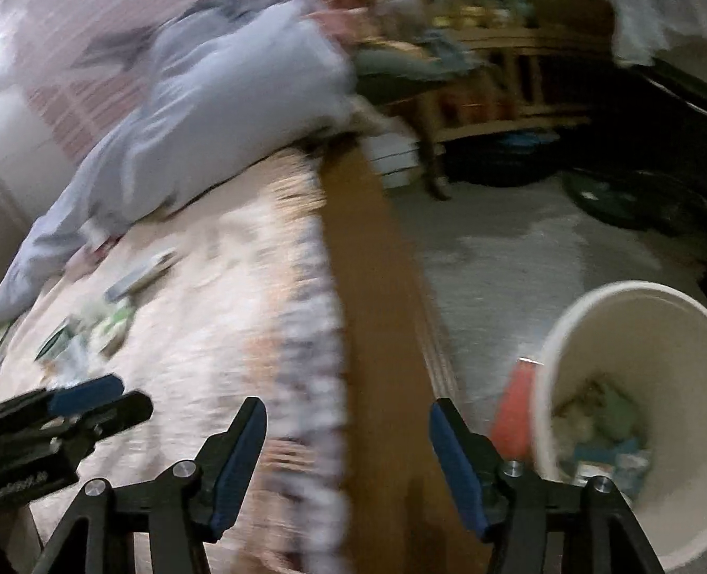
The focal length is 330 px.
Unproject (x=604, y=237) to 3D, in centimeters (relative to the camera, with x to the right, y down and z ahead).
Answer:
(70.4, -16.0, 71.3)

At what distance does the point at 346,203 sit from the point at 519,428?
37.6 centimetres

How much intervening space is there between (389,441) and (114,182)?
554 mm

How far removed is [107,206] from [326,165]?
438mm

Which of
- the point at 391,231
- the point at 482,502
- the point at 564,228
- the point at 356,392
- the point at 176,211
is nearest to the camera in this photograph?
the point at 482,502

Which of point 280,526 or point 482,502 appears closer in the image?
point 482,502

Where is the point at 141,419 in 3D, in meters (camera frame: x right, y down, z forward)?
(-0.124, 0.075, 0.150)

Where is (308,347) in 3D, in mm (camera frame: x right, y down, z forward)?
(-24, 32, 171)

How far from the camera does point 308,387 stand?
0.507ft

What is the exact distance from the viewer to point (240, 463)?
0.258 feet

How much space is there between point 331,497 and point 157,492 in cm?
7.9

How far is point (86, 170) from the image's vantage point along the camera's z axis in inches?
18.07

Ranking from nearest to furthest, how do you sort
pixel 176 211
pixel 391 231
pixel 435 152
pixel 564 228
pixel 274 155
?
1. pixel 391 231
2. pixel 274 155
3. pixel 176 211
4. pixel 564 228
5. pixel 435 152

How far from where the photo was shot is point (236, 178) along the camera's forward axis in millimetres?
383

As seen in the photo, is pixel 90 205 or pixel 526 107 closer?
pixel 90 205

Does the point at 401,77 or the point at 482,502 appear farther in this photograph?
the point at 401,77

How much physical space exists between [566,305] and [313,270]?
0.665 metres

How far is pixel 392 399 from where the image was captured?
6.22 inches

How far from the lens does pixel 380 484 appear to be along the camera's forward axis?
127mm

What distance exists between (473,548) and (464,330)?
0.612 meters

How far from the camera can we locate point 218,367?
0.197m

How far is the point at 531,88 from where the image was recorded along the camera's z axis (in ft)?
2.423

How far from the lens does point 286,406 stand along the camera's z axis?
5.99 inches
